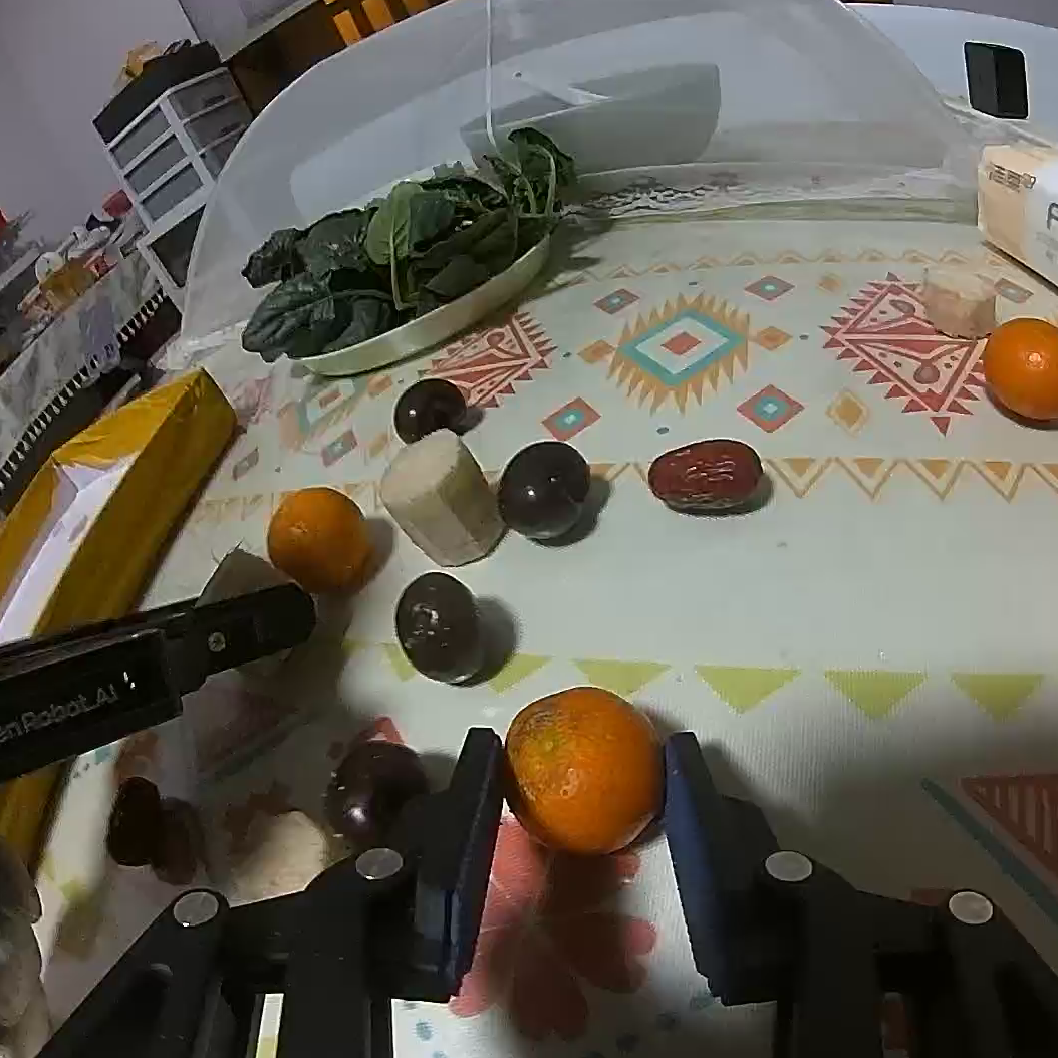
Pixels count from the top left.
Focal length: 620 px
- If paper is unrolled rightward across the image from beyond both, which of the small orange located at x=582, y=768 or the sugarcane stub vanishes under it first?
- the small orange
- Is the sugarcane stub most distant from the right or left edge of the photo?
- left
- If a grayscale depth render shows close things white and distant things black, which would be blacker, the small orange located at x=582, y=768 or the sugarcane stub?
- the sugarcane stub
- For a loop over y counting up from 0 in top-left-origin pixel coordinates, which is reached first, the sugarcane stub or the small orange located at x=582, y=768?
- the sugarcane stub
